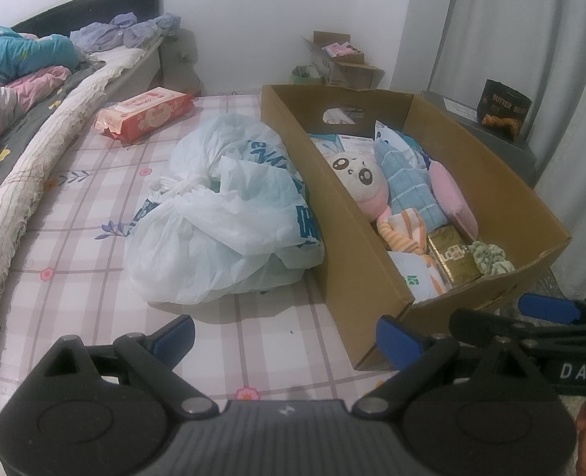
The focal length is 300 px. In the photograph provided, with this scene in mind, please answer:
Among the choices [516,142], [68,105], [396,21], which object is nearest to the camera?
[68,105]

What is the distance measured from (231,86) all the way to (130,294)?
1980 mm

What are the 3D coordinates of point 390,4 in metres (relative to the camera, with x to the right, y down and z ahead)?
(0.566, -1.346, 1.257)

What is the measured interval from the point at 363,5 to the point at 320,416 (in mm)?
2141

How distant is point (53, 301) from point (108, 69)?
3.026 feet

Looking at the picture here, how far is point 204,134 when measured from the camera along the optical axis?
29.0cm

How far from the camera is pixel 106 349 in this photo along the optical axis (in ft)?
0.265

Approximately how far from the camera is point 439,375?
74mm

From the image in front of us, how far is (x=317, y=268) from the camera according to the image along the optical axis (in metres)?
0.294

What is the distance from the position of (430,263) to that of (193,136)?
0.932ft

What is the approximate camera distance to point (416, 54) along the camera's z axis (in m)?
1.375

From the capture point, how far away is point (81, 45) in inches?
47.22

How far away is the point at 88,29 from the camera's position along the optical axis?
1227mm

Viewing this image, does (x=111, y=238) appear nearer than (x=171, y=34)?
Yes

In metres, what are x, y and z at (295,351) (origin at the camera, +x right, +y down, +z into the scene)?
(0.003, 0.102, 0.258)

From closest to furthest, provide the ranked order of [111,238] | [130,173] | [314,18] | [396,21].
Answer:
1. [111,238]
2. [130,173]
3. [396,21]
4. [314,18]

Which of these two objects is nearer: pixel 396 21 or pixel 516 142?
pixel 516 142

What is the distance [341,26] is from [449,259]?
2.012m

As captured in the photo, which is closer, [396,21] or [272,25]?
[396,21]

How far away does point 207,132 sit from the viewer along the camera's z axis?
11.40 inches

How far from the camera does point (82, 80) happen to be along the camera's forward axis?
734 millimetres

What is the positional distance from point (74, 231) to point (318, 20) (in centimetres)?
199.9

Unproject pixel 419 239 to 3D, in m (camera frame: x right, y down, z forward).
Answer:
(0.137, 0.001, 0.304)
